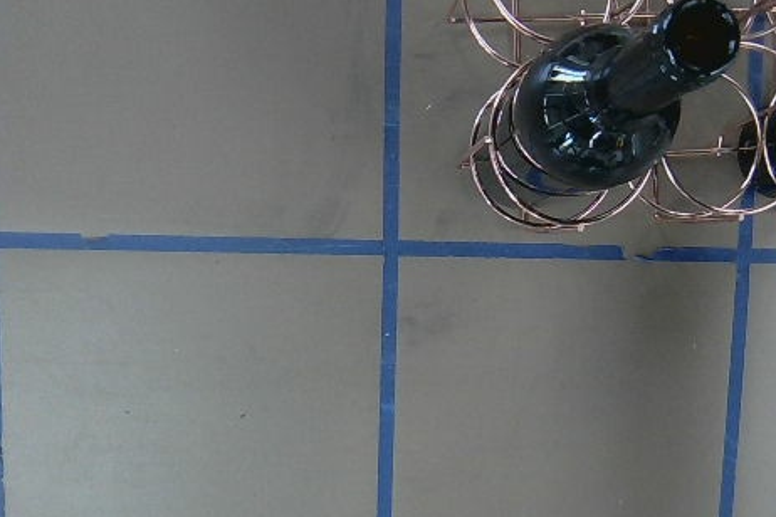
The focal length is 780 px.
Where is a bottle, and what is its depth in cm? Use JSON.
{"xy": [593, 113], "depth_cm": 31.9}
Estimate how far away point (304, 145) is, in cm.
48.5
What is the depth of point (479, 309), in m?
0.509
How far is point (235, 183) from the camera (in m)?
0.483
